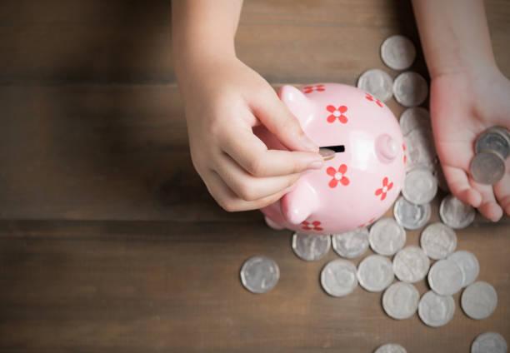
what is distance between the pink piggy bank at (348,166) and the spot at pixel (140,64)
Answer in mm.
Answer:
181
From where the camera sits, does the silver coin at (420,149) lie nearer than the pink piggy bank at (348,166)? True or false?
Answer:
False.
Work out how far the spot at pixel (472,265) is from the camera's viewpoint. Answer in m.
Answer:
0.545
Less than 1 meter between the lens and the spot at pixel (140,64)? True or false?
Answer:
True.
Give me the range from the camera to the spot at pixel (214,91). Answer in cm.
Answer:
44.5
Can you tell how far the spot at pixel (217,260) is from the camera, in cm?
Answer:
54.4
